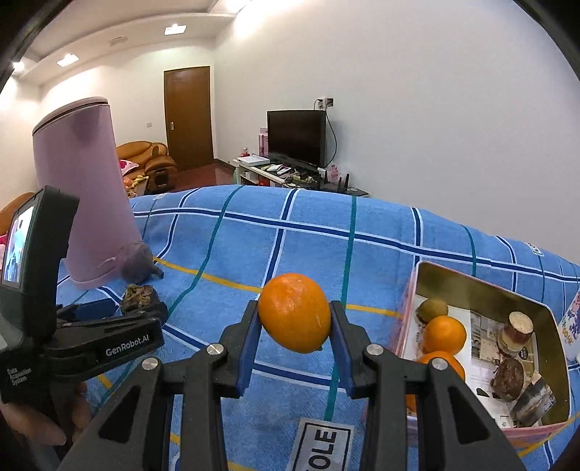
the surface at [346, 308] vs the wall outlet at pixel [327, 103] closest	the surface at [346, 308]
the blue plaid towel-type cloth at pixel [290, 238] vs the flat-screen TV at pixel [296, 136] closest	the blue plaid towel-type cloth
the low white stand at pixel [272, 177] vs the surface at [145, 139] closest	the low white stand at pixel [272, 177]
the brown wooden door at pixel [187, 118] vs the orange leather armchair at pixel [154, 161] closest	the orange leather armchair
